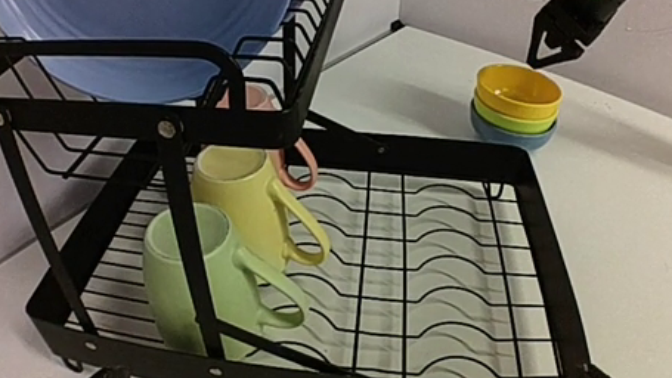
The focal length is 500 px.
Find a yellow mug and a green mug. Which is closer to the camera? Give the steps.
Yellow mug: pixel (235, 180), depth ~ 35.6 cm
Green mug: pixel (235, 269), depth ~ 31.1 cm
Compare the depths: 31.1 < 35.6
Answer: green mug
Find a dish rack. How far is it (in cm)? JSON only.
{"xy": [445, 309], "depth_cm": 41.0}
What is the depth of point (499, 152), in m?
0.512
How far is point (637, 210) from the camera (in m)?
0.535
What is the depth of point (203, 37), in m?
0.252
